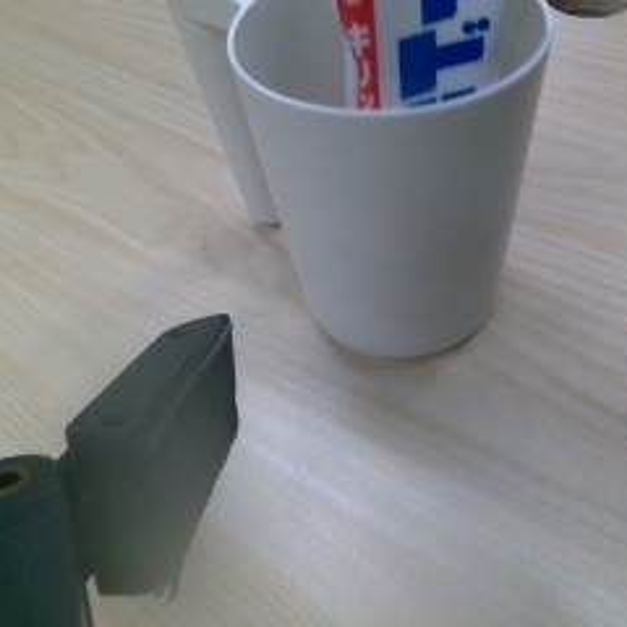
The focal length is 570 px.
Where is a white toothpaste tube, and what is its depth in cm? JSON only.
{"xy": [424, 43], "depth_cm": 10.9}
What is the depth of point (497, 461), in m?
0.17
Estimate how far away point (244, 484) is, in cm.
16.8
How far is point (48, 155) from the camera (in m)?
0.28
